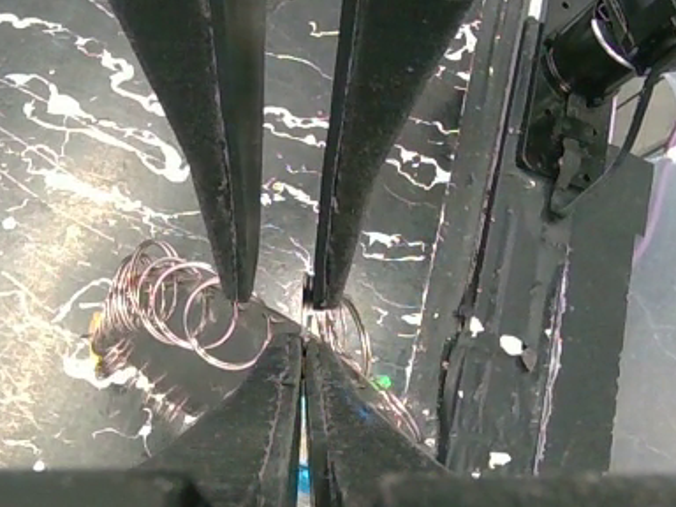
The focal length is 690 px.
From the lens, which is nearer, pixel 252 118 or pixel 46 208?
pixel 252 118

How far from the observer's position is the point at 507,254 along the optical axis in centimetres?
49.2

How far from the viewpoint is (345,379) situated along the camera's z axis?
115 mm

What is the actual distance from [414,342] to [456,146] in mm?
147

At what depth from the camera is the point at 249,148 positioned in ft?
0.39

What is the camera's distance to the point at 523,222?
19.78 inches

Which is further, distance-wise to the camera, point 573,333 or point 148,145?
point 573,333

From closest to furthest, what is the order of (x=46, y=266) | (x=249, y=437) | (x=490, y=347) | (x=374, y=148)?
(x=249, y=437)
(x=374, y=148)
(x=46, y=266)
(x=490, y=347)

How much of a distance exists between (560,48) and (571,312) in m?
0.20

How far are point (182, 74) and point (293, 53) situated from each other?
390mm

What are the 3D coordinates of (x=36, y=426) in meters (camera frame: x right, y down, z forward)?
(-0.163, 0.094, 0.363)

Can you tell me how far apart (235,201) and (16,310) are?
30.3 centimetres

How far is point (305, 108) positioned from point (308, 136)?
0.02 metres

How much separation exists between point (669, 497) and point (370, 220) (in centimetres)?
42.9

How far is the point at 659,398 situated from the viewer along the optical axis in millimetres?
499

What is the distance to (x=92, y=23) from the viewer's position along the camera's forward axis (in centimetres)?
43.2

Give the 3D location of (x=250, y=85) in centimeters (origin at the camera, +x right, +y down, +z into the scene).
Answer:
(-1.5, -2.8, 11.7)

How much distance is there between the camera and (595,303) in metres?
0.50

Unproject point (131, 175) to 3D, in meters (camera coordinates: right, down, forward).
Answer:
(-0.126, -0.048, 0.416)

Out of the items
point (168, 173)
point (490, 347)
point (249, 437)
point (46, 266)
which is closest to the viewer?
point (249, 437)

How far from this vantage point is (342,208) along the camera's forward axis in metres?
0.12

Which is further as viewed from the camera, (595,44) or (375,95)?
(595,44)

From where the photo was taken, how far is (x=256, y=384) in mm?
110
